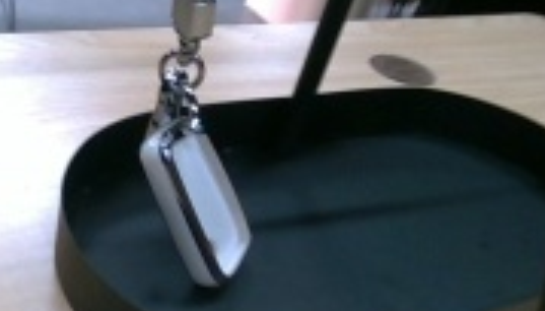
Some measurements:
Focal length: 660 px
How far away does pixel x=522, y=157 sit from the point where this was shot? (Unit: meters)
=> 0.421
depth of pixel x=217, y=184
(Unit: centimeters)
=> 26.9
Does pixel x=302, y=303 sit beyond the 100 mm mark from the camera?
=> Yes.
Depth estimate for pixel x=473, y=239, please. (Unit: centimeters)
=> 35.5
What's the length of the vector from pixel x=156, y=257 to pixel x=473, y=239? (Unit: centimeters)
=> 16.7
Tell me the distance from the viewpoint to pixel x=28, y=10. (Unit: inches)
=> 78.3
